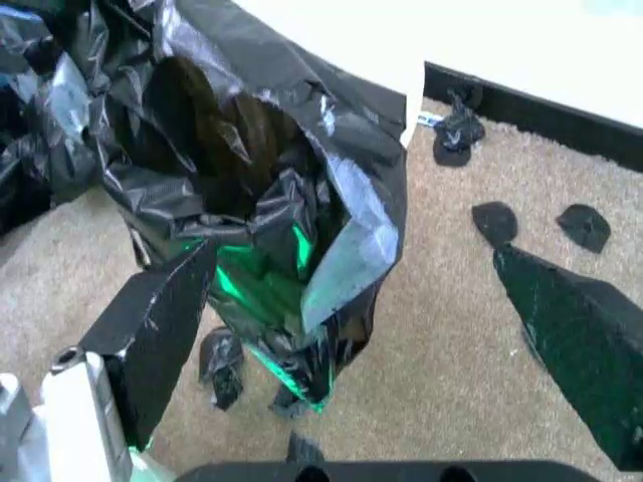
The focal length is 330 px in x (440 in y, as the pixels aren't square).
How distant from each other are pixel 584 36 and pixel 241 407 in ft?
1.99

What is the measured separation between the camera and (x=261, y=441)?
39.5 cm

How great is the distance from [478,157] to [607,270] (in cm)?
21.7

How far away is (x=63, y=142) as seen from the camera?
0.52 m

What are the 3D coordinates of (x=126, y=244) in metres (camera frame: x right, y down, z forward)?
(-0.323, 0.000, 0.547)

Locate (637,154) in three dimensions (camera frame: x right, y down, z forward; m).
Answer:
(0.492, -0.104, 0.496)

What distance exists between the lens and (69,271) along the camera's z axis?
0.53 m

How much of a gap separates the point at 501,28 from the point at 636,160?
0.851ft

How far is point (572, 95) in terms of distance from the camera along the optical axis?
50.3cm

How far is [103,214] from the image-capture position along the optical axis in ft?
1.91

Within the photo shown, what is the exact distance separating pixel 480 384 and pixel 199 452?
35.2 centimetres

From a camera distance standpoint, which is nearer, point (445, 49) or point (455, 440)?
point (455, 440)

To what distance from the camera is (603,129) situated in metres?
0.50

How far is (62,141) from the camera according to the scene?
0.52m

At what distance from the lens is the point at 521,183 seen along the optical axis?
52.2 centimetres

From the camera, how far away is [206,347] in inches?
17.62

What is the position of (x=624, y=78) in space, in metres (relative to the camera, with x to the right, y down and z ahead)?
(0.435, -0.176, 0.457)

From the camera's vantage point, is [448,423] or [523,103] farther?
[523,103]

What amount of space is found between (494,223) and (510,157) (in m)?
0.12

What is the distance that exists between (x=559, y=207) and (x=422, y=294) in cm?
24.6

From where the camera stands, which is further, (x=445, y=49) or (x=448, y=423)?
(x=445, y=49)
